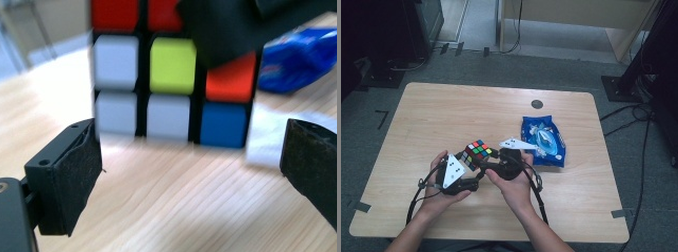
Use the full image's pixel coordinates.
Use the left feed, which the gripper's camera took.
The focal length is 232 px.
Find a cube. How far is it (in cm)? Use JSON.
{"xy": [171, 86], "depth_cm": 8.7}
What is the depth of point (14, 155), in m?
0.242
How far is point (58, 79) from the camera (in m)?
0.363
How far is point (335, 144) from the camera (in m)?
0.075
